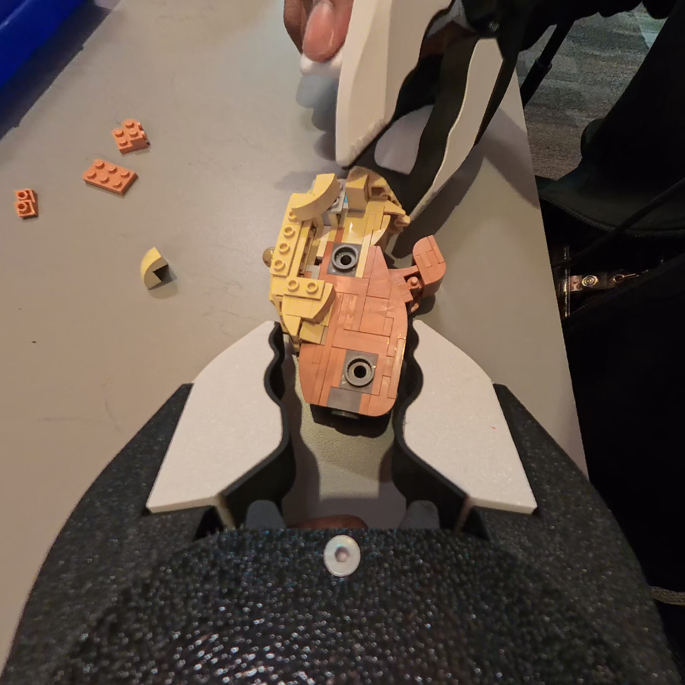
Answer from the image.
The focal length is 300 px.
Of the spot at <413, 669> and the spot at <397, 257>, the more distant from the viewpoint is the spot at <397, 257>.
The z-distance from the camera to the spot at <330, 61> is 12.3 centimeters.
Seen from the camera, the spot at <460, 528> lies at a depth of 6.3 centimeters.
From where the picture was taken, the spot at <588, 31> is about 176.4 centimeters away.
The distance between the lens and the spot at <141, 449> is 7.0 centimeters.
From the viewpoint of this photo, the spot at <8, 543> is 12.2 centimeters away.
